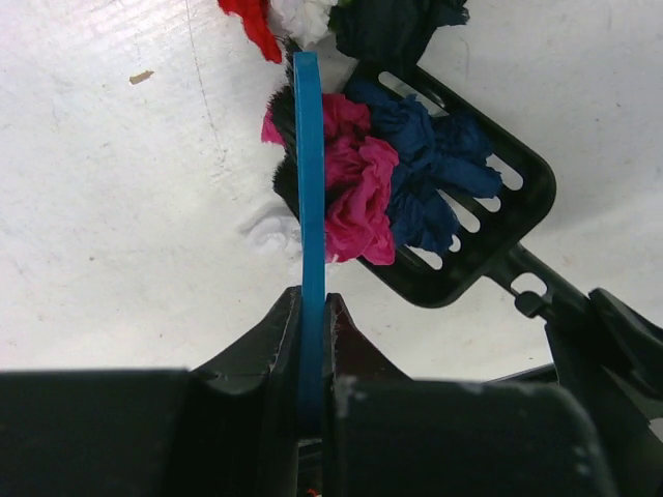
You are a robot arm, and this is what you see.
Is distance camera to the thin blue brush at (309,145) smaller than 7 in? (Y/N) Y.
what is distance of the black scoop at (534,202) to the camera 7.5 in.
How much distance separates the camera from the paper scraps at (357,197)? 7.2 in.
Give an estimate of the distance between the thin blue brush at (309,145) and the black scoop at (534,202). 4.7 in.
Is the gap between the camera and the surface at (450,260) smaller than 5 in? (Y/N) N.
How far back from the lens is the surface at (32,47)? 7.1 in.
